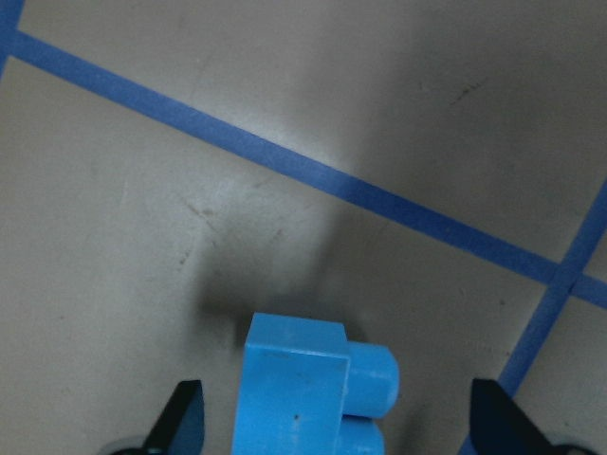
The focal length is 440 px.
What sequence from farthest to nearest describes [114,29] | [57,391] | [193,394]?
[57,391], [114,29], [193,394]

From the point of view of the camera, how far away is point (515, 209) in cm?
17.4

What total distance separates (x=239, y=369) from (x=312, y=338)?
4.4 cm

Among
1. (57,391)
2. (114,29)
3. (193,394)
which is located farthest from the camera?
(57,391)

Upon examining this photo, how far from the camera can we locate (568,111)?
0.168m

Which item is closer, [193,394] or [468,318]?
[193,394]

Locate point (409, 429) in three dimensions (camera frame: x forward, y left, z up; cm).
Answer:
(19.1, -4.5, -8.7)

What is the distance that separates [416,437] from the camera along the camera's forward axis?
0.192m

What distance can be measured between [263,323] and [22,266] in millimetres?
103

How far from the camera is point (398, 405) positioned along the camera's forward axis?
18.9 centimetres

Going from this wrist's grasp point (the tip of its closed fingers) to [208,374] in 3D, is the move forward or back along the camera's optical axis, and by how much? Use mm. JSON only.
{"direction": "forward", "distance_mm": 27}

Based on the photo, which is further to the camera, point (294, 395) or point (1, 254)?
point (1, 254)

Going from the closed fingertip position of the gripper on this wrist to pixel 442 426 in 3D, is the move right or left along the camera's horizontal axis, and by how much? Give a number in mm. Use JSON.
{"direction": "right", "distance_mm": 47}

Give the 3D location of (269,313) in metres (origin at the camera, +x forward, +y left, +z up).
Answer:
(0.183, 0.015, -0.035)

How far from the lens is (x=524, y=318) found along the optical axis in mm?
182

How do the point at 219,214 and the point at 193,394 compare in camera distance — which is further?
the point at 219,214

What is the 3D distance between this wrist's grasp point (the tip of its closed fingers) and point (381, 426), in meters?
0.047

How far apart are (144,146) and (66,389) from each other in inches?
4.34

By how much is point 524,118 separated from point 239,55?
111mm

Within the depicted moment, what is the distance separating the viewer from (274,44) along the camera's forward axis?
16.4cm

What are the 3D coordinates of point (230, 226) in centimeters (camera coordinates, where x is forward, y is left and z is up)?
(17.6, 3.0, 0.1)

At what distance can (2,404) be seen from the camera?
0.190m

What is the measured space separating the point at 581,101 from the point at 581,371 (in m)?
0.111

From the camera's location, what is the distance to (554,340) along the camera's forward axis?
0.183 meters

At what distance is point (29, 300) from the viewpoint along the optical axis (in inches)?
7.18

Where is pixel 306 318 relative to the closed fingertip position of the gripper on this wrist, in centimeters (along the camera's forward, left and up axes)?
(2.3, 1.2, 2.0)

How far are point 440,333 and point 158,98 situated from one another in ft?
0.482
